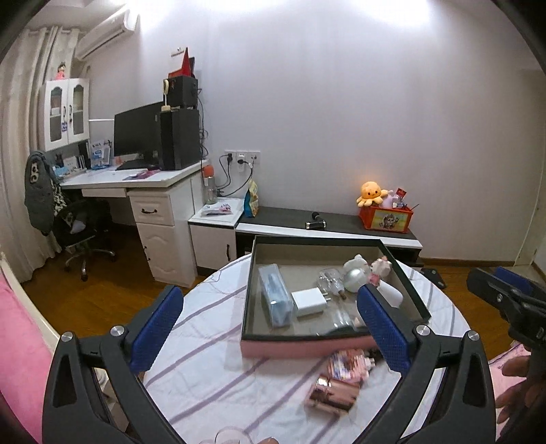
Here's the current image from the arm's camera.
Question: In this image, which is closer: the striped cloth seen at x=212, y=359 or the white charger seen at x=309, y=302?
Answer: the striped cloth

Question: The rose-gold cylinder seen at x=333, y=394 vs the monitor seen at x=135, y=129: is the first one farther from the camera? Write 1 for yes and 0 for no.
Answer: 0

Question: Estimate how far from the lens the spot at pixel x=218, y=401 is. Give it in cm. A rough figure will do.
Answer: roughly 18 centimetres

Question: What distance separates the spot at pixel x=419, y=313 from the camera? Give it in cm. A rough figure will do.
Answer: roughly 25 centimetres

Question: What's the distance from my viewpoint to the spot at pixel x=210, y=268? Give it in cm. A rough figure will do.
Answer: roughly 136 centimetres

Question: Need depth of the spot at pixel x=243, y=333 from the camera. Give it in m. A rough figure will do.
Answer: roughly 0.22 metres

